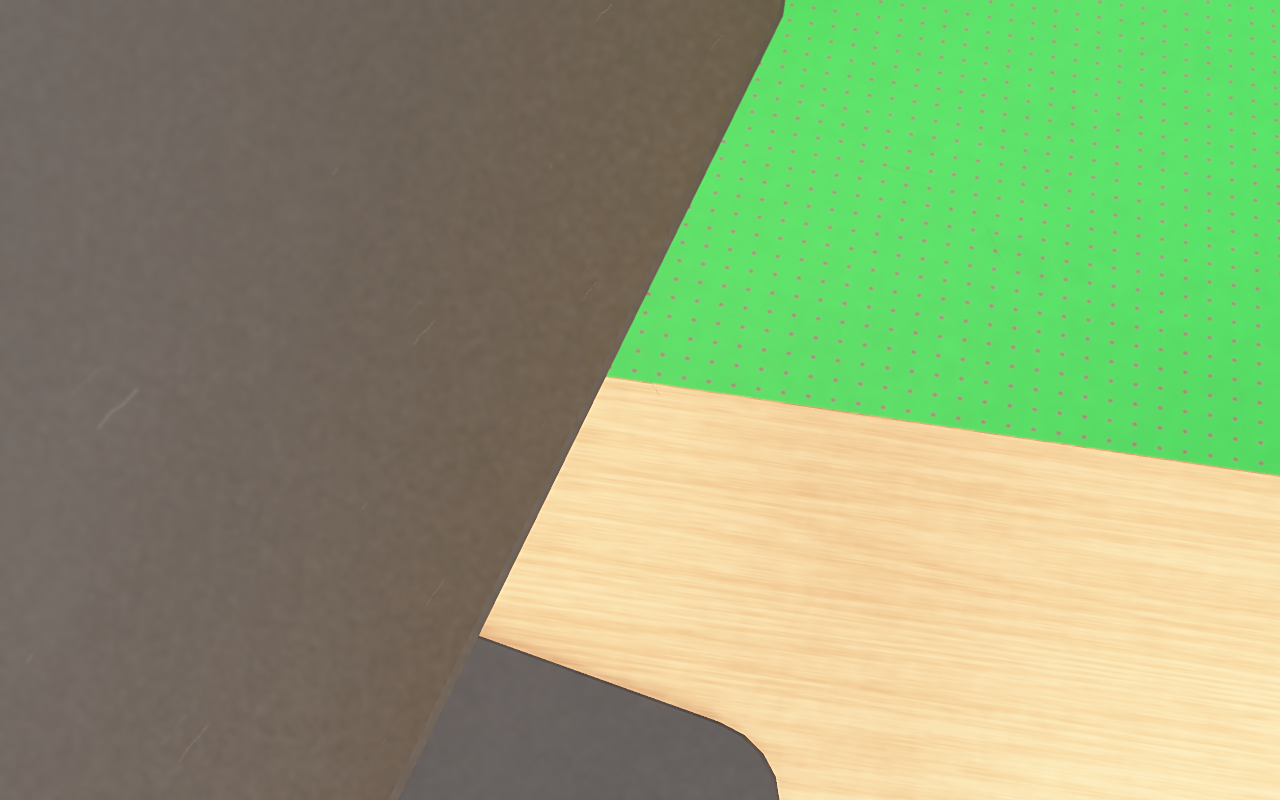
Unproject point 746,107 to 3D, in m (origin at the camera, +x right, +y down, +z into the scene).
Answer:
(0.085, -0.233, 1.804)

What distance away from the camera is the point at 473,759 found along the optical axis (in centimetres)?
64.0

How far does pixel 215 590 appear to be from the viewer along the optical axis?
1.196 feet

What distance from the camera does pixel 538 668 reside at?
0.66m

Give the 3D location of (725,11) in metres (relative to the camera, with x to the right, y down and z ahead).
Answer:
(0.023, -0.105, 0.614)

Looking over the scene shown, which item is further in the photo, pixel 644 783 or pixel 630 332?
pixel 630 332

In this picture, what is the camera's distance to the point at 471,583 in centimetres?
54.1

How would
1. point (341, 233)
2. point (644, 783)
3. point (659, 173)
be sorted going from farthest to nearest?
point (644, 783), point (659, 173), point (341, 233)

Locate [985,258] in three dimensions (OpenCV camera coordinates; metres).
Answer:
(0.263, -0.108, 1.722)

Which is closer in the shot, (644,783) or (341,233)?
(341,233)

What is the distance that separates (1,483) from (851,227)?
4.870ft

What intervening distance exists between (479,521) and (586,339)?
70mm

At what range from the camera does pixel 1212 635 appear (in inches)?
27.11

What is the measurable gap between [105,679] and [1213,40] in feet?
5.50

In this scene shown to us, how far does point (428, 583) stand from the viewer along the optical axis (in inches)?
19.68

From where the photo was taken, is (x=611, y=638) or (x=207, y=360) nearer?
(x=207, y=360)

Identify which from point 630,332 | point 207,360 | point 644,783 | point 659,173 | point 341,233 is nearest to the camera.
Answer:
point 207,360

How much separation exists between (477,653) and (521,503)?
0.11 m

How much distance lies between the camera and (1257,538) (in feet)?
2.33

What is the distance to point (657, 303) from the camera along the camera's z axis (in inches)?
66.15

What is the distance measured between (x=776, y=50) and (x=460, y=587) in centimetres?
136.1

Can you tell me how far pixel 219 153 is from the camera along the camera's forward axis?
308mm

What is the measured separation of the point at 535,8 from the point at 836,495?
308mm
